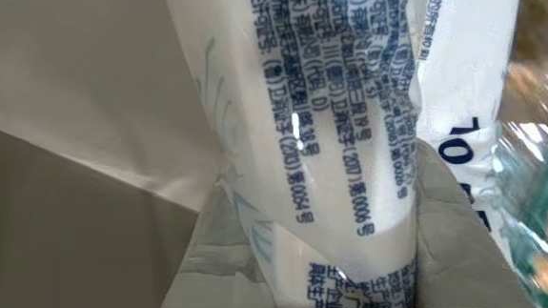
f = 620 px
Identify the one closer to the camera: pixel (100, 26) or pixel (473, 47). Pixel (473, 47).
camera to pixel (47, 98) longer than camera to pixel (540, 106)? Yep.
What is the depth value of pixel (15, 24)? About 0.251m.
Distance of pixel (94, 119) from the lens? Maybe 0.273m.
Tell me if pixel (546, 251) is beyond 0.5m from the camera. Nope.
